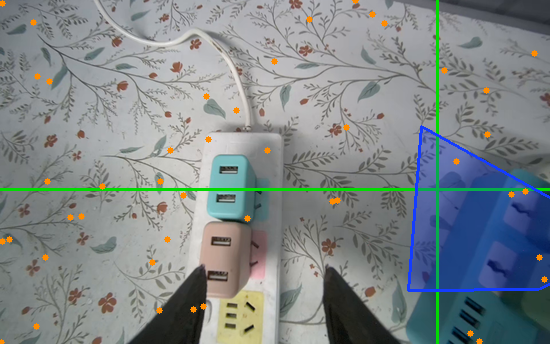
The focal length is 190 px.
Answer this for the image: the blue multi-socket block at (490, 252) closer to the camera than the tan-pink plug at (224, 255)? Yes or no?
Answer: No.
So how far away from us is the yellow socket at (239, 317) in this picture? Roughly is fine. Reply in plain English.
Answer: 6 inches, roughly.
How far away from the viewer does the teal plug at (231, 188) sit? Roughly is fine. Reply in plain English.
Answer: About 5 inches.
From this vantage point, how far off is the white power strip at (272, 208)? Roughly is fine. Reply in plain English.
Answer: I'd say 7 inches.
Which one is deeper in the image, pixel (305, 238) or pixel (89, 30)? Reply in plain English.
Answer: That's pixel (89, 30).
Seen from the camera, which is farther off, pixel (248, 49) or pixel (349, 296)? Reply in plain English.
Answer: It would be pixel (248, 49).
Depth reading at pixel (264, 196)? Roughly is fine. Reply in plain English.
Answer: 7 inches from the camera.
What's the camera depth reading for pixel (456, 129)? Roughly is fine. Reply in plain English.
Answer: Depth: 8 inches.
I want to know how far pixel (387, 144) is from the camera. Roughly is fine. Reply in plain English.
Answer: Roughly 8 inches.
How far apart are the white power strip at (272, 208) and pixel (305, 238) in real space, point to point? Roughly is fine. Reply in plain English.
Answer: Around 2 inches.
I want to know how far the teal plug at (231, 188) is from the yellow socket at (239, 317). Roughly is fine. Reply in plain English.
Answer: Best guess: 4 inches.
